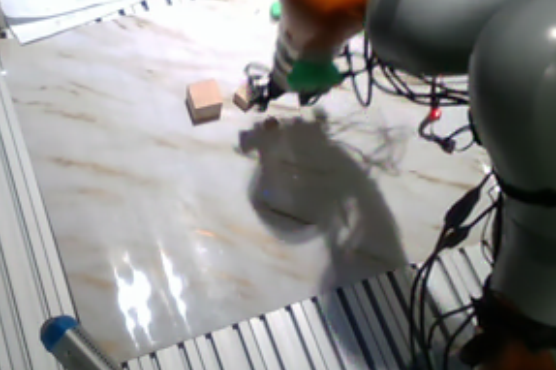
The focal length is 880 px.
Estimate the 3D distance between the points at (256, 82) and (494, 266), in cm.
53.7
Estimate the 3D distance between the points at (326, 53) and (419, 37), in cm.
28.5
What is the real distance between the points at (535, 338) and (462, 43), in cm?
31.9
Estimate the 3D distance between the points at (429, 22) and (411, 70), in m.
0.076
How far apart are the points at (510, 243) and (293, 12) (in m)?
0.400
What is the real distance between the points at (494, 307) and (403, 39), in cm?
30.8
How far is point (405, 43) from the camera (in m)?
0.949
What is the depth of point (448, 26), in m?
0.916
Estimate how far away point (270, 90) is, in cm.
141.6
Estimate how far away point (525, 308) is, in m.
0.926
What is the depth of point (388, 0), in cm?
95.8
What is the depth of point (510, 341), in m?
0.943
